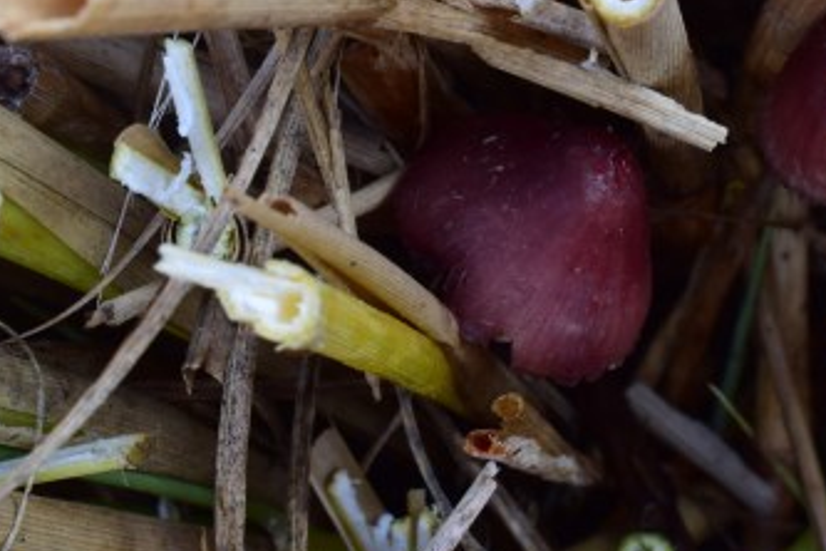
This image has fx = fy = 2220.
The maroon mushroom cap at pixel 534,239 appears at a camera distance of 7 inches.
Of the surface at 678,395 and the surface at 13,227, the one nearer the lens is the surface at 13,227.
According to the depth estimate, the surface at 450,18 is 7 inches from the camera.
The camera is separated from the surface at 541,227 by 7 inches.
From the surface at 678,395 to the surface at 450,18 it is 2 inches.
